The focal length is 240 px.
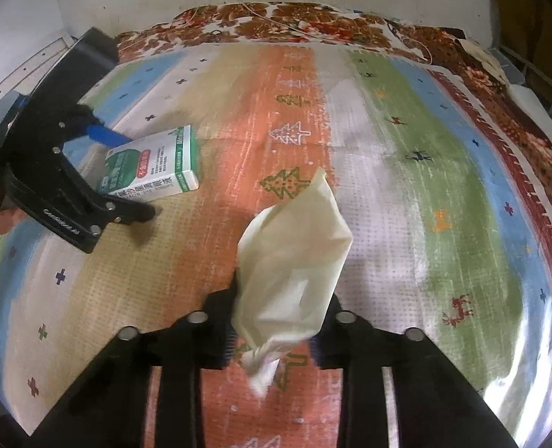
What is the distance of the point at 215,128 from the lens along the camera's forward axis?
9.52 inches

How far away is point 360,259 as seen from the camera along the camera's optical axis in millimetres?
159

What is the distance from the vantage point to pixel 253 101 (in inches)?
10.76

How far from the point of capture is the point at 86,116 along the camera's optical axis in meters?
0.157

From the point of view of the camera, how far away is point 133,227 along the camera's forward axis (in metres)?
0.173

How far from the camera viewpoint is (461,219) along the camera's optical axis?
0.173 meters

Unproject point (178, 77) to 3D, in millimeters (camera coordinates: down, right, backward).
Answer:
(-273, -181, -346)

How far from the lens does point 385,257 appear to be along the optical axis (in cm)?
15.9

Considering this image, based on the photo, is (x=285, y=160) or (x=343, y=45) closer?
(x=285, y=160)

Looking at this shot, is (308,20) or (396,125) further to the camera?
(308,20)

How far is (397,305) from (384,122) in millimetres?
225

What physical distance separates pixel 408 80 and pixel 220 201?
0.450 metres

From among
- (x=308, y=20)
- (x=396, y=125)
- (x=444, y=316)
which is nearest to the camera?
(x=444, y=316)

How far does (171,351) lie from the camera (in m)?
0.062

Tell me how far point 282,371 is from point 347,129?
0.792 ft

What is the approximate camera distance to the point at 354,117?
25.8 centimetres

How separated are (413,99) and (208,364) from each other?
0.430 meters

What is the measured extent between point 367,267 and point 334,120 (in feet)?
0.586

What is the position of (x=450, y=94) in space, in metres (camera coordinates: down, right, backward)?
(-0.277, 0.383, -0.342)

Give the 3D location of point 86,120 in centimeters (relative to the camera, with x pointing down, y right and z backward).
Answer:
(-9.7, -18.1, -15.2)

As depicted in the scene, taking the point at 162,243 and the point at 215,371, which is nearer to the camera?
the point at 215,371

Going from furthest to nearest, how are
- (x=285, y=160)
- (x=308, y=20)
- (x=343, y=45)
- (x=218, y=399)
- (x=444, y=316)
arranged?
(x=308, y=20) → (x=343, y=45) → (x=285, y=160) → (x=444, y=316) → (x=218, y=399)

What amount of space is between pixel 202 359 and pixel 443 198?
0.235 metres
